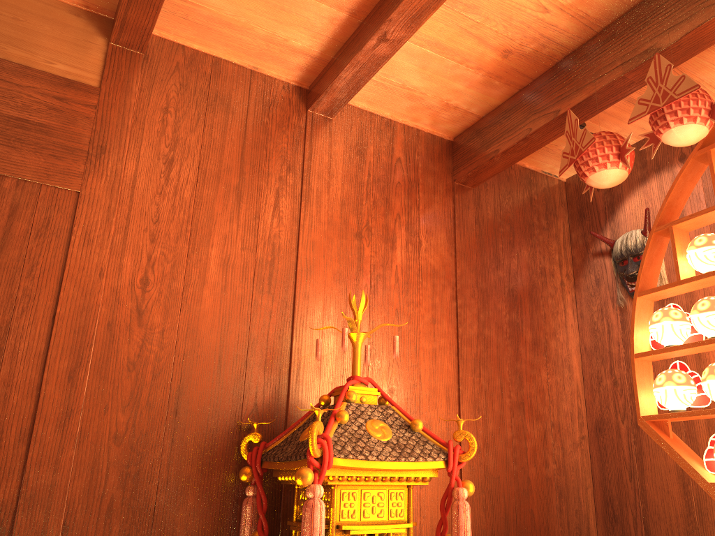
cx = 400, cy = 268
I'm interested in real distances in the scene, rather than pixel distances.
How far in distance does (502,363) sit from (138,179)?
1.78m

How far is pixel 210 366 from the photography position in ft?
7.19

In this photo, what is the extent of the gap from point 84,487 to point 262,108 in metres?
1.57

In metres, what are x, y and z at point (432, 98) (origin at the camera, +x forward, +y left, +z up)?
(2.85, -0.15, 0.78)

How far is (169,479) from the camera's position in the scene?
6.62ft

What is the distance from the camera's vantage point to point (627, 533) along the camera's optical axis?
2.83 meters

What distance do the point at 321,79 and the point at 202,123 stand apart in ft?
1.78

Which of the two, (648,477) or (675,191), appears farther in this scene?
(648,477)

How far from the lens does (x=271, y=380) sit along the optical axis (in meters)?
2.30

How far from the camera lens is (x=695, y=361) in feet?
8.86

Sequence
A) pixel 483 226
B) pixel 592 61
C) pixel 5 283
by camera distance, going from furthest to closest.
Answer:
pixel 483 226, pixel 592 61, pixel 5 283

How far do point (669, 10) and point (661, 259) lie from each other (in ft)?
2.89

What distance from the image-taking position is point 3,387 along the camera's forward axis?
1.84 metres

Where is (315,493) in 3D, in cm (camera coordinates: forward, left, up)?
(167, 23, -61)

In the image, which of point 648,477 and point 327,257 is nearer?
point 327,257

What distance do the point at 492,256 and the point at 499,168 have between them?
0.44 m

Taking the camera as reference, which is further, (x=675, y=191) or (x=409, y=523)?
(x=675, y=191)

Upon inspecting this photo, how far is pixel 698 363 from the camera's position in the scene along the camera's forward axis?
8.81ft

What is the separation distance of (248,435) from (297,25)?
1.55 metres

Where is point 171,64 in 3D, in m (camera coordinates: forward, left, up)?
(2.44, 0.91, 0.80)

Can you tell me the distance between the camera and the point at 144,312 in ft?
6.96

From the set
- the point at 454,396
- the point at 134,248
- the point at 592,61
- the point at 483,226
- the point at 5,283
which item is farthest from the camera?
the point at 483,226

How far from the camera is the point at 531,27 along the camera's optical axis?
94.5 inches
